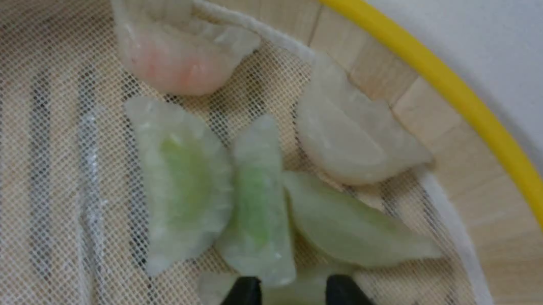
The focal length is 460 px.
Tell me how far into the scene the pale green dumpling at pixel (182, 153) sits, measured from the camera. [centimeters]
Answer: Seen from the camera, the pale green dumpling at pixel (182, 153) lies at a depth of 14.0 centimeters.
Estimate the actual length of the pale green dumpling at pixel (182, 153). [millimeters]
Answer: Along its longest axis, the pale green dumpling at pixel (182, 153) measures 48 millimeters.
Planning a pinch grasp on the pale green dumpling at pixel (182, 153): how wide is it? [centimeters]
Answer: Side to side, the width of the pale green dumpling at pixel (182, 153) is about 2.7 centimeters.
